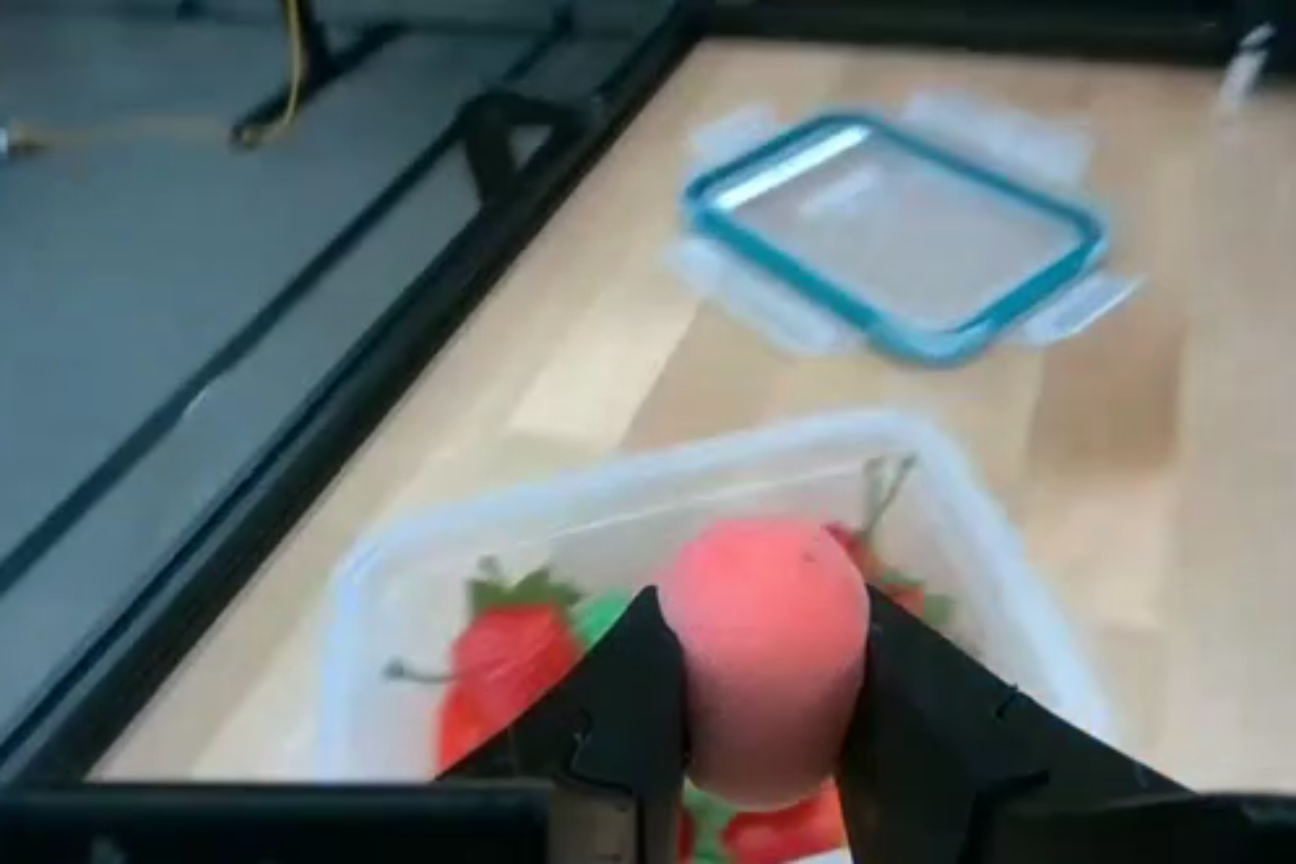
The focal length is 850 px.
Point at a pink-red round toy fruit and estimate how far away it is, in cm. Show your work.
Position in the image: (763, 654)
Endpoints: (747, 522), (806, 788)
Size in pixels = √((806 − 747)² + (788 − 522)²) = 272 px
Actual size ≈ 2.9 cm
Distance from the camera = focal length × actual size / size in pixels = 850 × 2.9 / 272 = 9.1 cm
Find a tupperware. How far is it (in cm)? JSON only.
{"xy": [404, 579], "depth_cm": 23.0}
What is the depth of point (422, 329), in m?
0.355
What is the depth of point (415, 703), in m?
0.226
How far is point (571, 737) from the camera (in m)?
0.066
